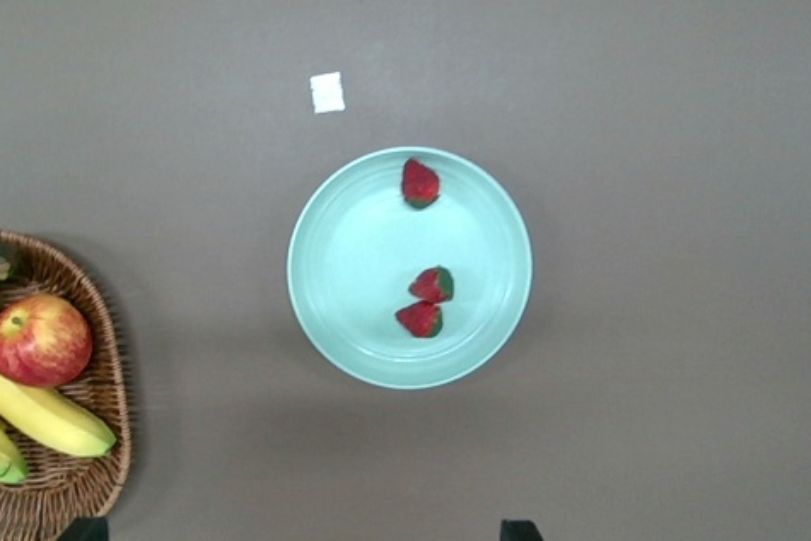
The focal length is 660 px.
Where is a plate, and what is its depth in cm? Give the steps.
Pixel: (361, 261)
Edge pixels: (287, 267), (531, 267)
Span in the image = 531 − 287 = 244 px
Real span ≈ 19.8 cm
Distance = focal length × real span ÷ span in the image = 660 × 19.8 ÷ 244 = 53.6 cm
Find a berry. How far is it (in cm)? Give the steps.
Pixel: (419, 180)
Edge pixels: (420, 161), (420, 209)
Span in the image = 209 − 161 = 48 px
Real span ≈ 3.8 cm
Distance = focal length × real span ÷ span in the image = 660 × 3.8 ÷ 48 = 52.2 cm
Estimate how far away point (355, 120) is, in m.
0.545
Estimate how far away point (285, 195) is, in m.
0.555
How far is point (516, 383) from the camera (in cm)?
57.2
